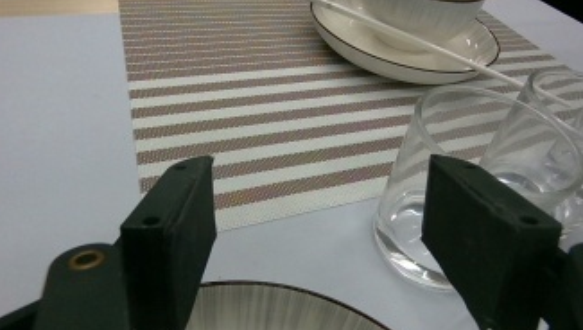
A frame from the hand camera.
camera distance: the point at (171,221) less than the point at (361,266)? Return JSON.
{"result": true}
How far from the point at (361,266) is the point at (422,257)? Answer in inches. Return JSON.
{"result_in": 1.3}
How do the point at (11,24) and the point at (400,248) compare, which is closer to the camera? Return JSON.
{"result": "point at (400,248)"}
is the point at (422,257) further away than 3.4 inches from cam
Return JSON.
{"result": true}
